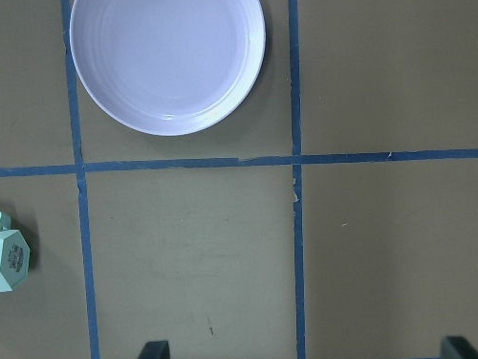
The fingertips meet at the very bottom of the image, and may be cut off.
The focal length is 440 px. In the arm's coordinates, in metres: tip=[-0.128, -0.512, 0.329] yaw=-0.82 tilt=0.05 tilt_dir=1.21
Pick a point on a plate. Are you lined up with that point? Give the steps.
Plate: at (167, 45)
Where the gripper would land: (288, 219)
Gap right in the image ≈ -0.125 m
Gap up in the image ≈ 0.190 m
Image right, in the arm's axes = (cos(yaw), sin(yaw)) = (cos(-0.82), sin(-0.82)) = (0.682, -0.731)
Image up, in the arm's axes = (-sin(yaw), cos(yaw)) = (0.731, 0.682)
Move = gap right * image right + gap up * image up = -0.125 * (0.682, -0.731) + 0.190 * (0.731, 0.682) = (0.054, 0.221) m
Goal = tip + move = (-0.128, -0.512) + (0.054, 0.221) = (-0.074, -0.291) m
Length of the move = sqrt(0.054^2 + 0.221^2) = 0.228 m
Lined up (within 0.02 m)? 0.228 >= 0.02, so no
